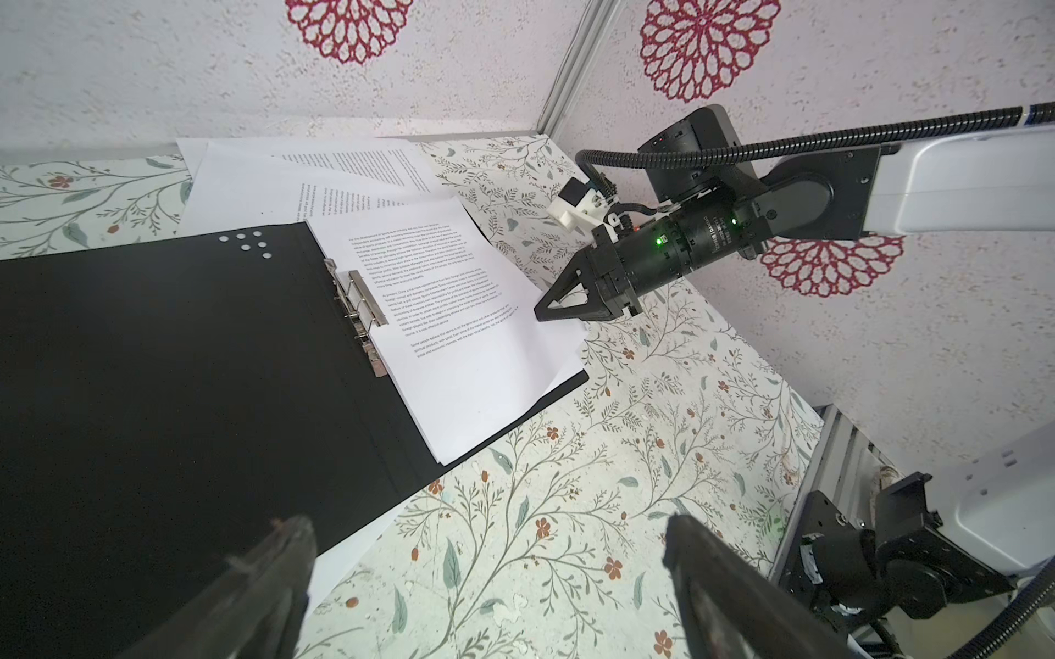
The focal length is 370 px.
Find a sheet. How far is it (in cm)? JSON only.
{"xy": [474, 360], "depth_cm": 39.8}
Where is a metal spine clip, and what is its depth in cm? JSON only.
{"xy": [371, 317], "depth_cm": 38.0}
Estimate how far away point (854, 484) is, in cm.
52.5
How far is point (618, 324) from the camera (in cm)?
52.6
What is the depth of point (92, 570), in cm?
21.6
